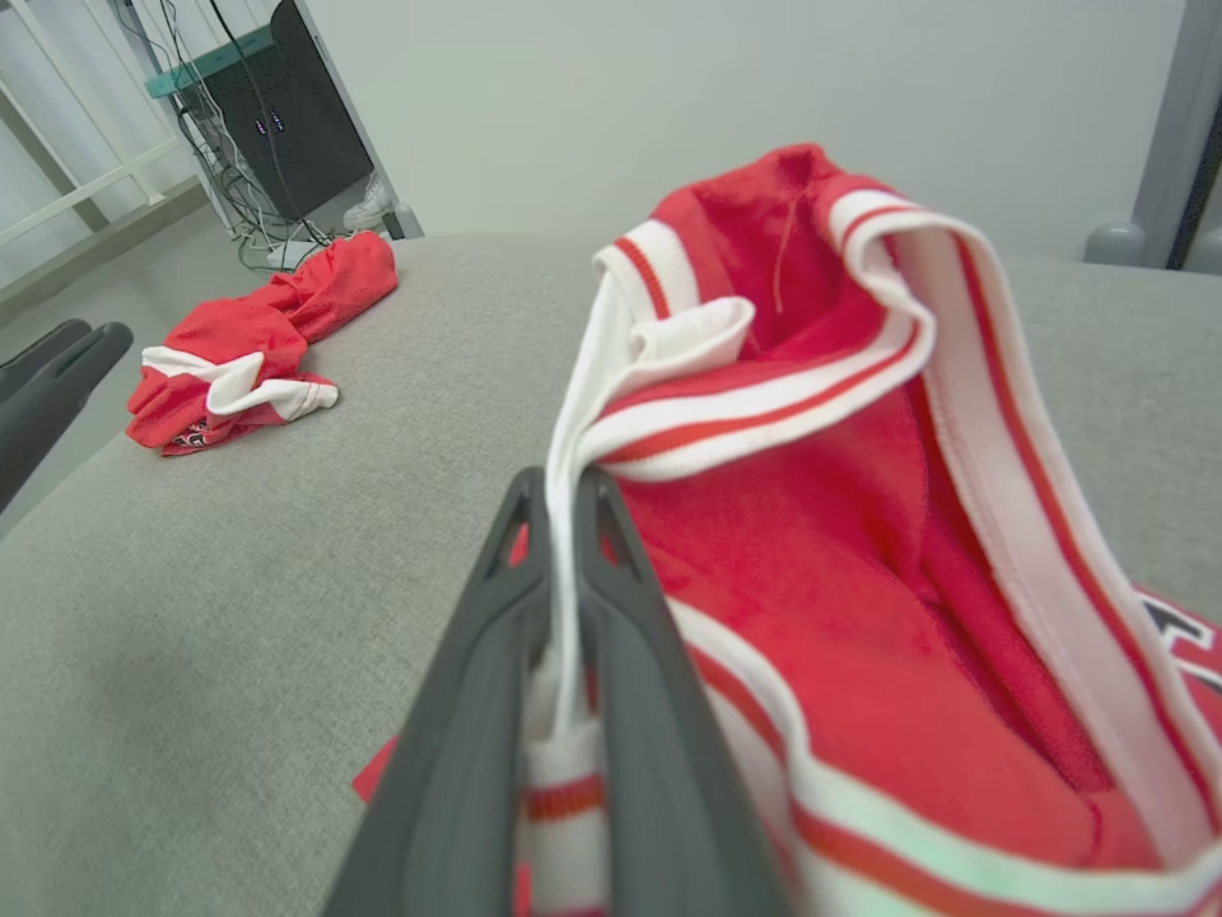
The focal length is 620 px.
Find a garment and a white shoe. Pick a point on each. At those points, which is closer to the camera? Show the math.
Garment: at (224, 386), depth ≈ 37.0 cm
White shoe: at (365, 212), depth ≈ 166.6 cm
Compare the depths: 37.0 < 166.6
Closer: garment
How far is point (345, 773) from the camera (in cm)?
21.2
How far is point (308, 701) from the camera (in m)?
0.236
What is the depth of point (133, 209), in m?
2.504
